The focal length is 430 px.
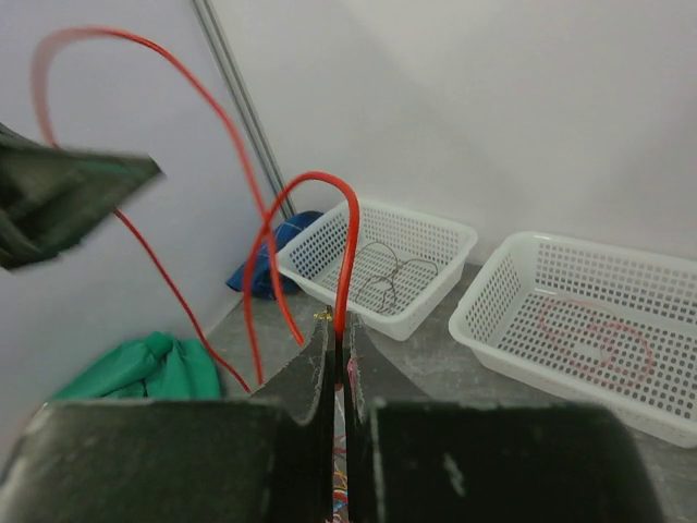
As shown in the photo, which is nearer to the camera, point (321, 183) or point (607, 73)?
point (607, 73)

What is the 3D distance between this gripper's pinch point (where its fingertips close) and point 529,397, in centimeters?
56.6

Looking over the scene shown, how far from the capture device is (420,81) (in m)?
0.704

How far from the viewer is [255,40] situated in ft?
2.748

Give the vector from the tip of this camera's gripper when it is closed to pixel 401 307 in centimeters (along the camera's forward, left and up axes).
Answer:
(66.3, -10.6, -6.6)

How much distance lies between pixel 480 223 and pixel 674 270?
0.317 metres

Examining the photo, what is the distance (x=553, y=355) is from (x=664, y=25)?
45.1 centimetres

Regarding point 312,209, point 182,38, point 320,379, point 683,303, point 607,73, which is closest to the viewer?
point 320,379

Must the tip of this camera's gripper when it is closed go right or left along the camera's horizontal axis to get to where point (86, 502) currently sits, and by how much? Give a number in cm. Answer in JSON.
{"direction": "left", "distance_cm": 1.6}

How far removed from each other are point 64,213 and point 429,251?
2.338 feet

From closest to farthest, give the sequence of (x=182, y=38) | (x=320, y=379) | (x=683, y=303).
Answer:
(x=320, y=379) < (x=683, y=303) < (x=182, y=38)

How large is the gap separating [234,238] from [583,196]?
729mm

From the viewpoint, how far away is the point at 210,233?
0.958 m

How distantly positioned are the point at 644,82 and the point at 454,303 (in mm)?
437

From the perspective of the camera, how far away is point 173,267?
89.9 cm

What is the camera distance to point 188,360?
2.640 ft

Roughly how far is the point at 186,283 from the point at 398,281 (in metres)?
0.459

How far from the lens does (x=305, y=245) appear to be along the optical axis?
0.918 metres

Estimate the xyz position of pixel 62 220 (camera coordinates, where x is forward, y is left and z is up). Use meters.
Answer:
(0.241, 0.163, 0.024)

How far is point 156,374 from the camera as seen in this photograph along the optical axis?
2.567 feet

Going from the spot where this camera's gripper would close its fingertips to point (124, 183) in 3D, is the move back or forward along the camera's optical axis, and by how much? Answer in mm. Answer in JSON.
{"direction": "forward", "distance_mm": 99}

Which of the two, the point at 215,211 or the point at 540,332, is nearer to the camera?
the point at 540,332

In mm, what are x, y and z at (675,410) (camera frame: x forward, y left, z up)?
(543, -425, -191)

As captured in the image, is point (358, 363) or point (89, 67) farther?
point (89, 67)

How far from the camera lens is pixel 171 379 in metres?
0.753

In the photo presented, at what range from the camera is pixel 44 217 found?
0.238 meters

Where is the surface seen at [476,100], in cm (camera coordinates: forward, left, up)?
(67.4, -20.7, 25.7)
